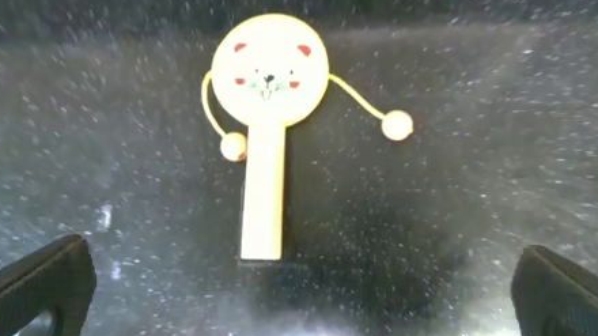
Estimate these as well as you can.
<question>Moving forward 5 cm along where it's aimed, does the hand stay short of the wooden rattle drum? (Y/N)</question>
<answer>Y</answer>
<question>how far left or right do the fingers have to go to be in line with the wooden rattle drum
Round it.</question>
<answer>left 2 cm</answer>
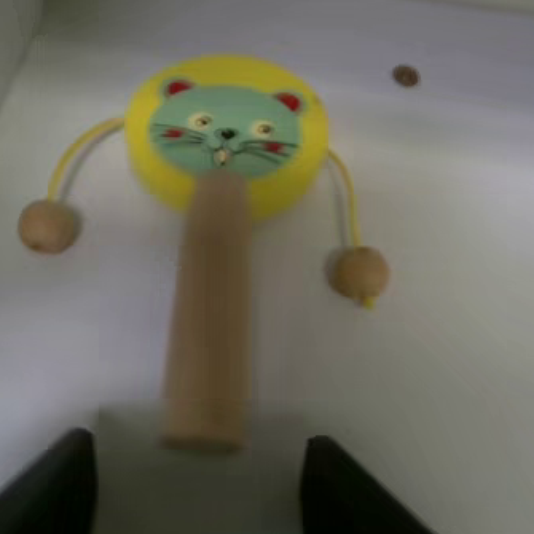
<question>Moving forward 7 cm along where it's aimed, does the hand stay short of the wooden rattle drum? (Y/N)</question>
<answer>Y</answer>
